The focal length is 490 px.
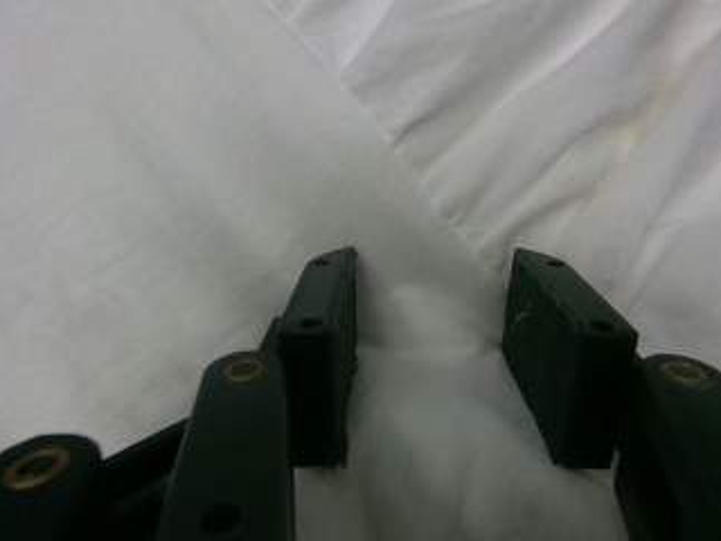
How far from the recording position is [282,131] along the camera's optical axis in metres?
0.152

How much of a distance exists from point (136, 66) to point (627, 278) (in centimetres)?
16.6

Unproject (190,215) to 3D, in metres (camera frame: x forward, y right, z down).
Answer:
(0.149, -0.051, -0.017)

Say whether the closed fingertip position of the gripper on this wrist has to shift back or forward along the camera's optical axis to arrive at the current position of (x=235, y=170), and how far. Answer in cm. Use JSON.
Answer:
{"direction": "forward", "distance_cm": 4.1}

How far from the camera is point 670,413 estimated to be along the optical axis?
5.9 centimetres

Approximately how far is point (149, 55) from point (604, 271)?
159 mm

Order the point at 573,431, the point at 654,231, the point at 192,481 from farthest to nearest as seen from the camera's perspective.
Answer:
1. the point at 654,231
2. the point at 573,431
3. the point at 192,481

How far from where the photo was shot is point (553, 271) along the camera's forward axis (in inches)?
3.60

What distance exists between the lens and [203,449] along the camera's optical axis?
56 millimetres

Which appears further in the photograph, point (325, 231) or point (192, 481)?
point (325, 231)

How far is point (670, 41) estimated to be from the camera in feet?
0.430

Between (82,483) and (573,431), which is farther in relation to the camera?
(573,431)

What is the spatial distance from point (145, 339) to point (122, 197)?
49mm

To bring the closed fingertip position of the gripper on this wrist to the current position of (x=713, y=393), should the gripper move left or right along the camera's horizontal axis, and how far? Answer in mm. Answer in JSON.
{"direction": "right", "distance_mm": 32}

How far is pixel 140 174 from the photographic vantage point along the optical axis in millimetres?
159

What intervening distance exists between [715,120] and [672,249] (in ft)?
0.126

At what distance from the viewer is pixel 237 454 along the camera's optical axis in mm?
56

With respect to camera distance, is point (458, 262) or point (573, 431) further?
point (458, 262)

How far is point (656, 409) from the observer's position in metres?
0.061

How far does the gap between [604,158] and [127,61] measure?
156 mm

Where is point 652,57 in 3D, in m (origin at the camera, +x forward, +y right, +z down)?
(0.131, 0.081, -0.059)

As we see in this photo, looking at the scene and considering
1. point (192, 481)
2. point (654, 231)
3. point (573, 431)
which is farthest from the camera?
point (654, 231)

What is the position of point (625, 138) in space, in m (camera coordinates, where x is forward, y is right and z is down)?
(0.128, 0.071, -0.035)

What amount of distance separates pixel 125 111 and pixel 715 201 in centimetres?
17.7

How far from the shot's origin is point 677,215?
0.380 feet

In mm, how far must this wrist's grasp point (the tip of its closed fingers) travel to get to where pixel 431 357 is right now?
19

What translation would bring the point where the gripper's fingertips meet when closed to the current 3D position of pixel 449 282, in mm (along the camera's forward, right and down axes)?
(17, 9, -3)
